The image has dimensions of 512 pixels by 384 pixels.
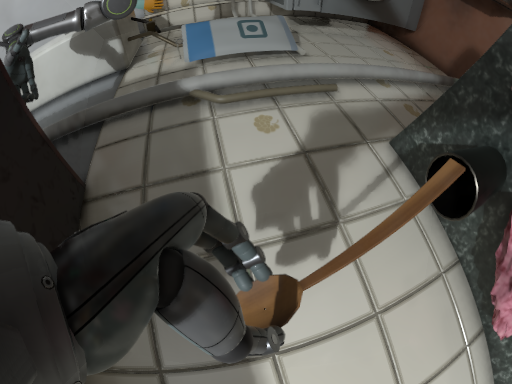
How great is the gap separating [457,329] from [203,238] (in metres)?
0.42

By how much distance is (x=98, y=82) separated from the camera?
67.0 cm

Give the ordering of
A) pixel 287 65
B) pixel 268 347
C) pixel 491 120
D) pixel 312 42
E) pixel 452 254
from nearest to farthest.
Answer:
pixel 268 347 < pixel 491 120 < pixel 452 254 < pixel 287 65 < pixel 312 42

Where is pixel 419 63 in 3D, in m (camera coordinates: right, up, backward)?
(0.830, 0.652, -0.797)

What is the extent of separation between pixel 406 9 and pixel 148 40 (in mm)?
1390

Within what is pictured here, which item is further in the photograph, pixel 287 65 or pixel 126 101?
pixel 287 65

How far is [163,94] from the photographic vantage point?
48.2 centimetres

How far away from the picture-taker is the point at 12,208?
0.17m

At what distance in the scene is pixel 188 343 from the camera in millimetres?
236

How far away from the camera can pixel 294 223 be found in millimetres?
334

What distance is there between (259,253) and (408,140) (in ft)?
1.26

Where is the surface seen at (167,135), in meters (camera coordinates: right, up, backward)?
(-0.190, 0.121, -0.447)

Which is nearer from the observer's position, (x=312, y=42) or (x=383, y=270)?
(x=383, y=270)

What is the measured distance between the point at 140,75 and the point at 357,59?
0.81m

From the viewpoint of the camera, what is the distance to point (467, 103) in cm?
21.4

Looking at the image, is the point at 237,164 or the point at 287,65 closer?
the point at 237,164

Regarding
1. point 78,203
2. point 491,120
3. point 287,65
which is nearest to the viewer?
point 491,120

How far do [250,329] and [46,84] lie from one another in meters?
1.10

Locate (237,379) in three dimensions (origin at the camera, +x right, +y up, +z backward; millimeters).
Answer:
(-23, -233, -211)

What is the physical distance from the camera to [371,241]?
0.17 m

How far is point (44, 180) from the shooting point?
9.61 inches

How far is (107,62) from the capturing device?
2.061ft

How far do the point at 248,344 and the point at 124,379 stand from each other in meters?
0.27
